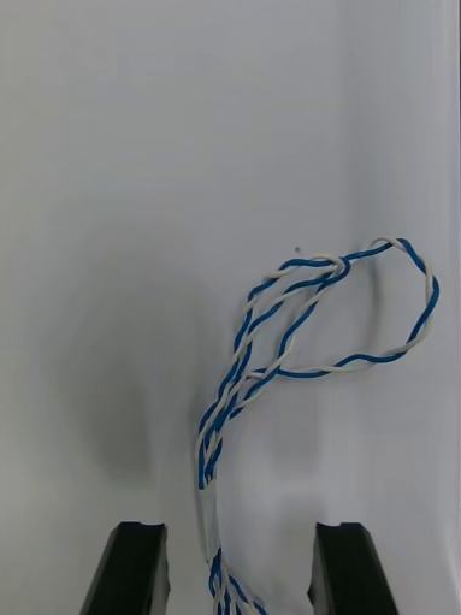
the point at (346,222) distance from lens = 10.3 centimetres
the point at (218,240) depth value = 10.4 centimetres
the point at (191,302) z-depth = 10.8 centimetres
range to the point at (449,302) = 10.8 centimetres
